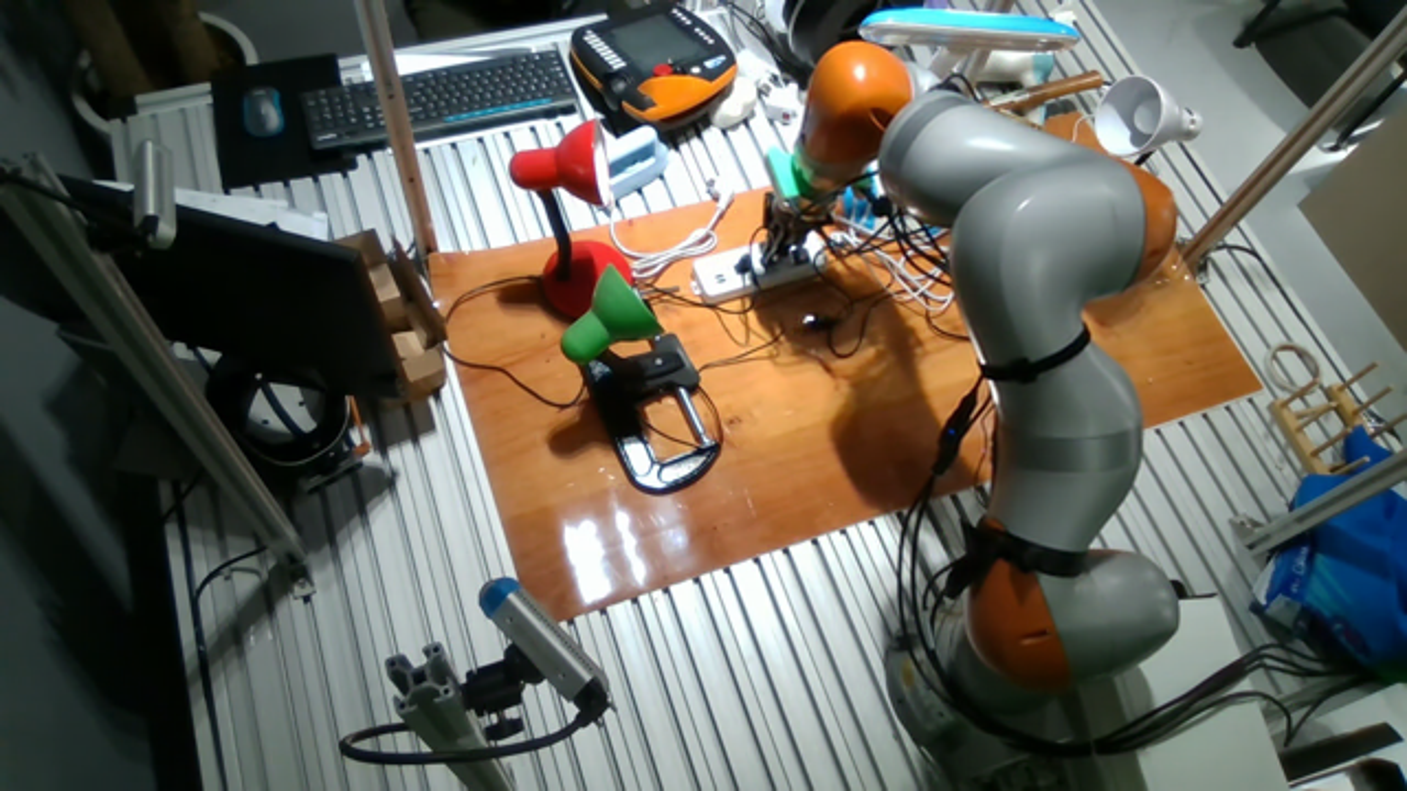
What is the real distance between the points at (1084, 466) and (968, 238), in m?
0.238
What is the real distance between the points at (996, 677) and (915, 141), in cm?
54.8
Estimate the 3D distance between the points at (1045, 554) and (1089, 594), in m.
0.062
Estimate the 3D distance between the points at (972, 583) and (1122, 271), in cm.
32.9
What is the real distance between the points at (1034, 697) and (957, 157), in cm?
54.0
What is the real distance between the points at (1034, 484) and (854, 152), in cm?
49.8
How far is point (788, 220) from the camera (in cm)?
142.1
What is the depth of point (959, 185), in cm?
101.8
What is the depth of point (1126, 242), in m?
0.882
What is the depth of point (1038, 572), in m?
0.941
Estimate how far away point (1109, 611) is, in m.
0.952
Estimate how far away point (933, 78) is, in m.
1.226
